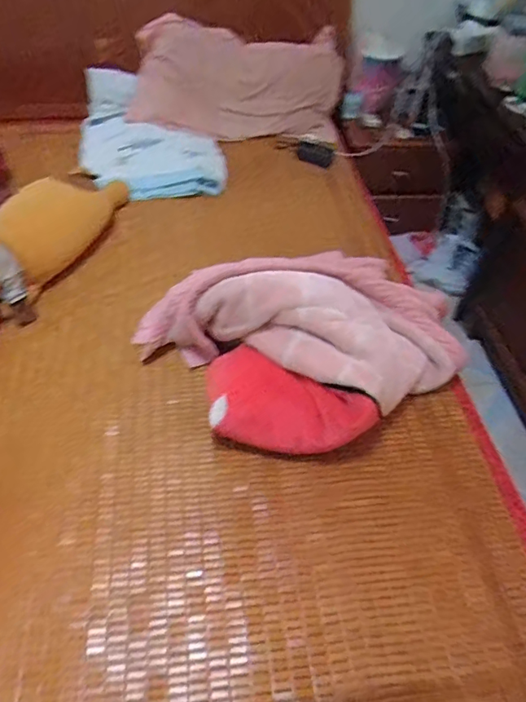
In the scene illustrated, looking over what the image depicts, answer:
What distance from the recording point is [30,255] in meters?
1.40

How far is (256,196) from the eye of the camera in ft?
5.34

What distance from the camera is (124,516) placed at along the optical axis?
0.91 m

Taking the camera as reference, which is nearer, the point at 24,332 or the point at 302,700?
the point at 302,700

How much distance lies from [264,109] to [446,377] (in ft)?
4.16

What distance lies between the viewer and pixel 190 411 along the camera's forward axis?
105.5cm

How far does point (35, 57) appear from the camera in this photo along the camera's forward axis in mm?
1869

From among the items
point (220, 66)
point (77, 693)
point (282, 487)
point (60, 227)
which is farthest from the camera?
point (220, 66)

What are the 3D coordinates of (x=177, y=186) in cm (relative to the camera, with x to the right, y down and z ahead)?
(-27.8, -53.1, 162.8)

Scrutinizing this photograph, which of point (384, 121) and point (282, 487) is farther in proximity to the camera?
point (384, 121)

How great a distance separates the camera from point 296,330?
0.97 meters

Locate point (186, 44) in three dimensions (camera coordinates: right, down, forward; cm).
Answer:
(-26.8, -107.5, 178.3)

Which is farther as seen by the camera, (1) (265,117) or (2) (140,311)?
(1) (265,117)

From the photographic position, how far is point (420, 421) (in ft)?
3.59

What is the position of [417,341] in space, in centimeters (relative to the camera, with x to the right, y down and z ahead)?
(34.5, -2.1, 111.6)

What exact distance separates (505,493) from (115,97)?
6.210ft

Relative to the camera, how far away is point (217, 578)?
2.805 feet

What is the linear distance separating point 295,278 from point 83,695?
0.80 m

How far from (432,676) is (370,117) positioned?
203.1 cm

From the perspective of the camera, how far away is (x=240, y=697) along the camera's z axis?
0.74 metres

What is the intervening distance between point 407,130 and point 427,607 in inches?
71.92

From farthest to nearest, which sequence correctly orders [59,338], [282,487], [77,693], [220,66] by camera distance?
[220,66] → [59,338] → [282,487] → [77,693]

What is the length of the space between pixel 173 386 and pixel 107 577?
0.41 m
